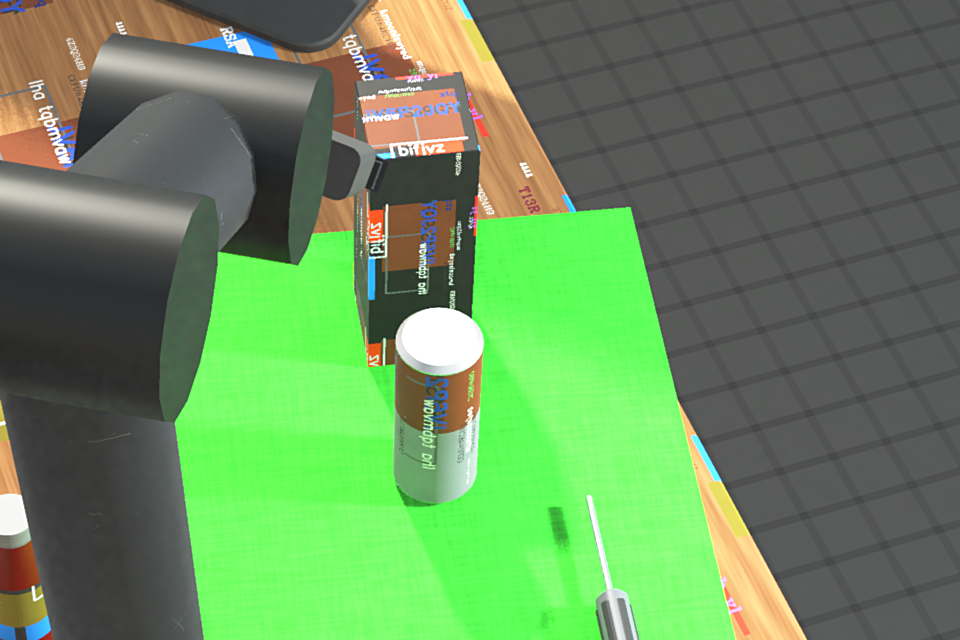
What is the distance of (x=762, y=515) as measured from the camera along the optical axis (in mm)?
3040

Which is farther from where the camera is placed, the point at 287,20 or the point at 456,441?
the point at 287,20

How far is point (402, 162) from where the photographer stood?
73.89 inches

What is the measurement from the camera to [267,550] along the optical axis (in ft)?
6.291

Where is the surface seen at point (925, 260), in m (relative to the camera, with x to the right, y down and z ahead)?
(0.472, -0.063, 3.272)

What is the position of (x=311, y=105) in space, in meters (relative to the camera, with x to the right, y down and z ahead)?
(-0.078, -0.099, 1.427)

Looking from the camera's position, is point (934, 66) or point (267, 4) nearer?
point (267, 4)

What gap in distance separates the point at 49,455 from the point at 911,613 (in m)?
1.780

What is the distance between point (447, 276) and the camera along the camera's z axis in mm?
1962

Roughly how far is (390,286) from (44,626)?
31.0 centimetres

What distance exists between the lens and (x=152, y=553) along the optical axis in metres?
1.388

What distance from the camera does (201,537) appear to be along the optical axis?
1922mm

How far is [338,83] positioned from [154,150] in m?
0.865

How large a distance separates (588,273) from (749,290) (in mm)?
1175

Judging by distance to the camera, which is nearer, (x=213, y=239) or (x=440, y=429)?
(x=213, y=239)

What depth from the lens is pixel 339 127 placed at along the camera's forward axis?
216.3cm

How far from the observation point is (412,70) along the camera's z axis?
7.228 feet
